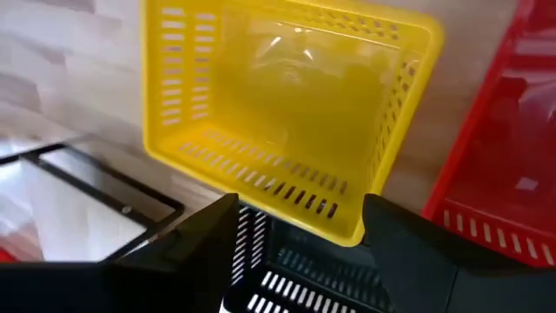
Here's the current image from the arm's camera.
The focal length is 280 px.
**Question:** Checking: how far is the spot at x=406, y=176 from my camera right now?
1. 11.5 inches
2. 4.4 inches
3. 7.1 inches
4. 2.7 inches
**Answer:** 3. 7.1 inches

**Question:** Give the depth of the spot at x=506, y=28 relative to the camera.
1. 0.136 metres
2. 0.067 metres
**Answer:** 1. 0.136 metres

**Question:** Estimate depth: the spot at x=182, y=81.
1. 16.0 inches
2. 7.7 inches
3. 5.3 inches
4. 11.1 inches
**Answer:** 2. 7.7 inches

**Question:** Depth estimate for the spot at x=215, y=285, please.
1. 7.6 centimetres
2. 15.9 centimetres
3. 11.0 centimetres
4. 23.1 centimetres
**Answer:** 1. 7.6 centimetres

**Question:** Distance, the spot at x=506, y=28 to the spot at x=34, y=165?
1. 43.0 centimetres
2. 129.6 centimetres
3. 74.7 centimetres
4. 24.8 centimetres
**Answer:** 1. 43.0 centimetres

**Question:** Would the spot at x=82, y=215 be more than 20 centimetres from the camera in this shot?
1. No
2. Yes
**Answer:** 2. Yes

